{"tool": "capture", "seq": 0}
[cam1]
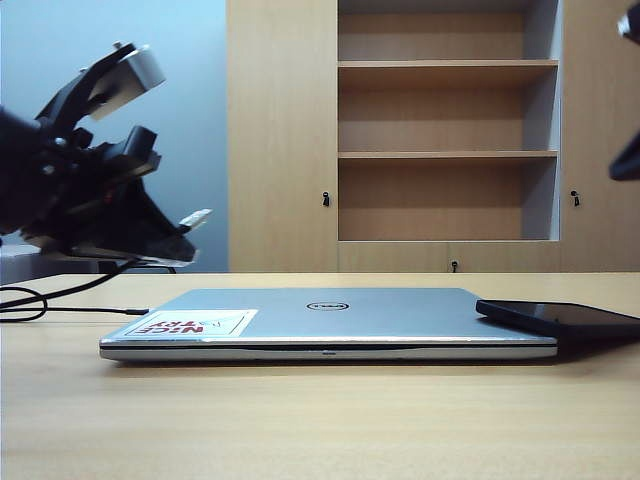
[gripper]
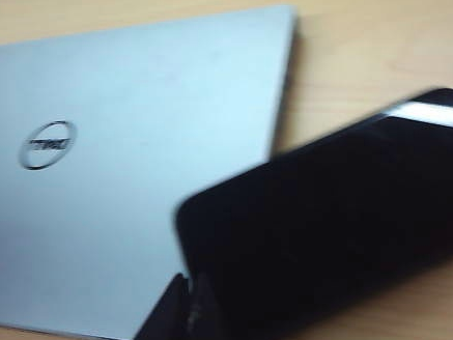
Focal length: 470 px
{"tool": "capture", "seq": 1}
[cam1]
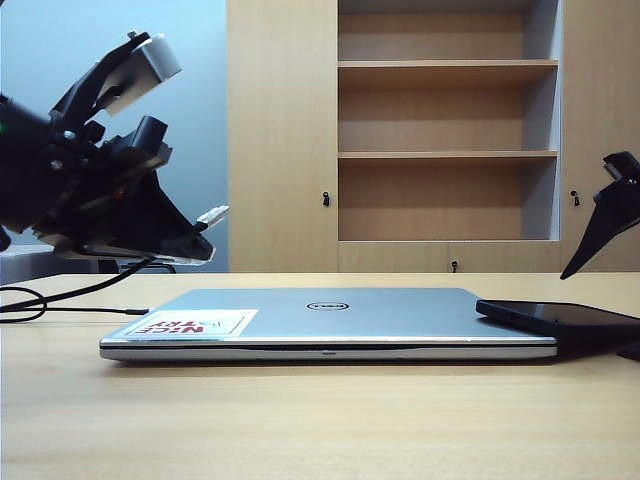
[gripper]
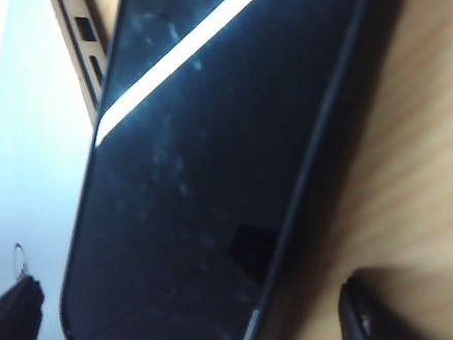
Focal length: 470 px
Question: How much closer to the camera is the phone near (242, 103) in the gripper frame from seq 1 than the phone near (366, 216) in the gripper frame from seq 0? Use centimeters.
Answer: 11.6 cm.

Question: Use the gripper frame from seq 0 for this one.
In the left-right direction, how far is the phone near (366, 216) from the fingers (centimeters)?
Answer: 6.6 cm right.

